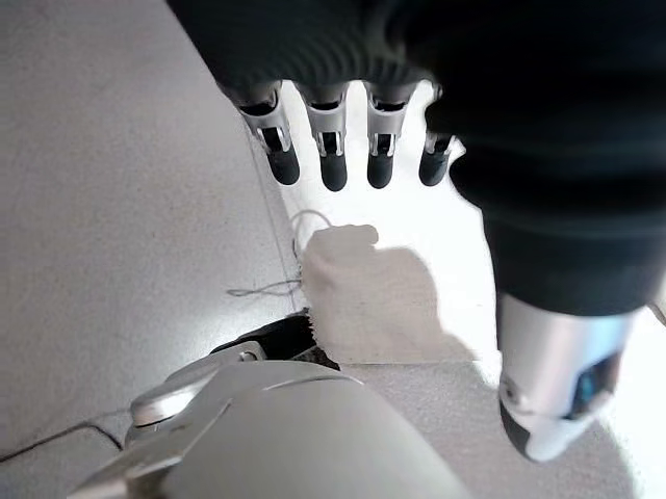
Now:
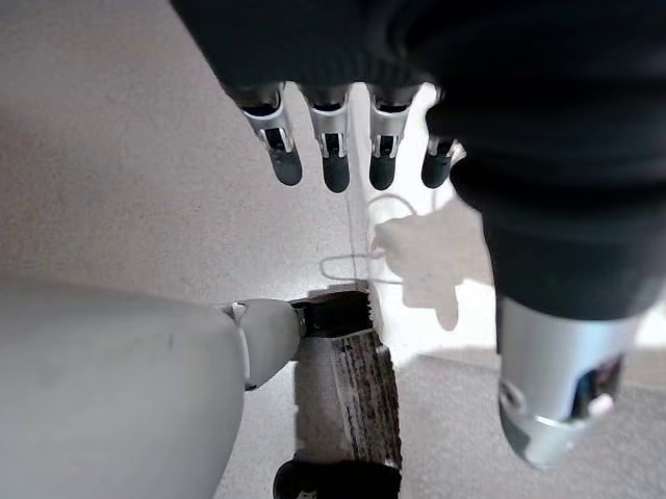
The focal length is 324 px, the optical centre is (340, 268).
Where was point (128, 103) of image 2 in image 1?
[22, 159]
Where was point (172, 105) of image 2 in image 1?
[74, 159]
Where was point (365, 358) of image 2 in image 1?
hidden
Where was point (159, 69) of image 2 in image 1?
[54, 121]
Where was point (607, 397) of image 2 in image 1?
on the gripper
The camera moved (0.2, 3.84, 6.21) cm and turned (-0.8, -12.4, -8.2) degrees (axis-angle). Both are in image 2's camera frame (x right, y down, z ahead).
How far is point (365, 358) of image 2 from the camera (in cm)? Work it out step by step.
Match in image 1: hidden, so can't triangulate
Depth ≈ 49.3 cm
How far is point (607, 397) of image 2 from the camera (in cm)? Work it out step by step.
Match in image 1: it moves with the camera, so can't triangulate
Depth ≈ 7.2 cm
